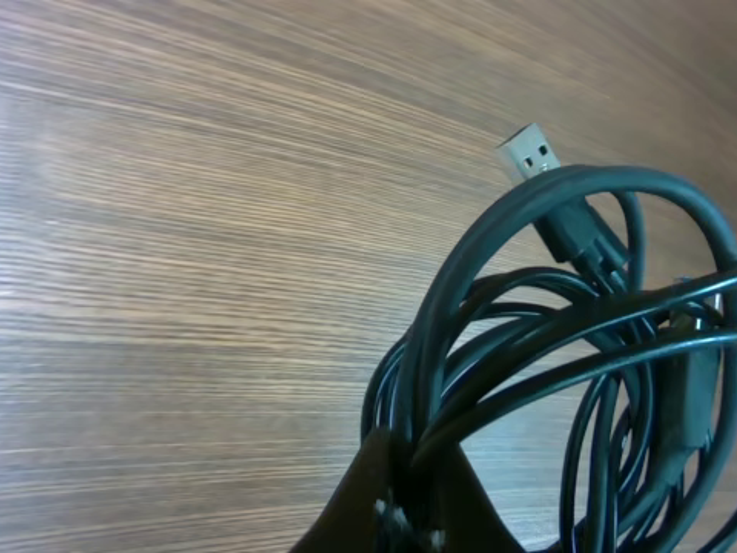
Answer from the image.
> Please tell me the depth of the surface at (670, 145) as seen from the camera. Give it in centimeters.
about 41.5 cm
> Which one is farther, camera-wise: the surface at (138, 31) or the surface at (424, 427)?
the surface at (138, 31)
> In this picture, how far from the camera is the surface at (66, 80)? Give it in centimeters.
about 23.2 cm
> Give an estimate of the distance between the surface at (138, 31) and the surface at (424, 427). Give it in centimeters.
about 24.1 cm
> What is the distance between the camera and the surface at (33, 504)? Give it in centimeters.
about 21.8 cm
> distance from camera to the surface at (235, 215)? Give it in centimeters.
about 25.9 cm
